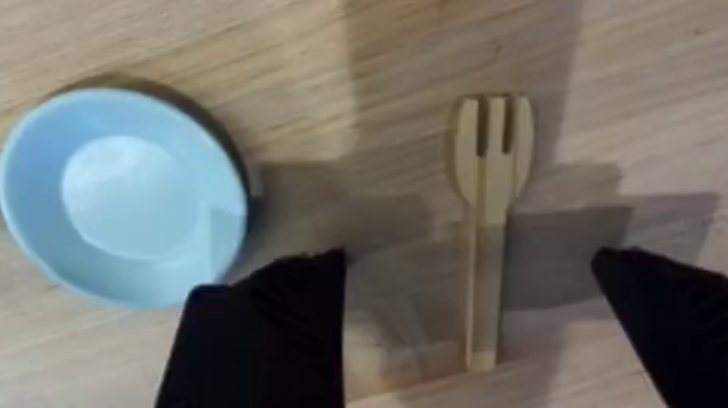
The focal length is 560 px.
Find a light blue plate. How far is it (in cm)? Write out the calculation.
Position in the image: (121, 191)
Edge pixels: (3, 149), (240, 244)
Apparent size = sqrt((240 - 3)^2 + (244 - 149)^2) = 255 px
True size: about 7.8 cm
Depth = focal length * true size / apparent size = 560 * 7.8 / 255 = 17.1 cm
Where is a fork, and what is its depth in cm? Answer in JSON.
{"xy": [484, 216], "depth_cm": 19.8}
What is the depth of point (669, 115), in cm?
18.5
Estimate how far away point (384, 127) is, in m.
0.184
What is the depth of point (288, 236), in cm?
20.1
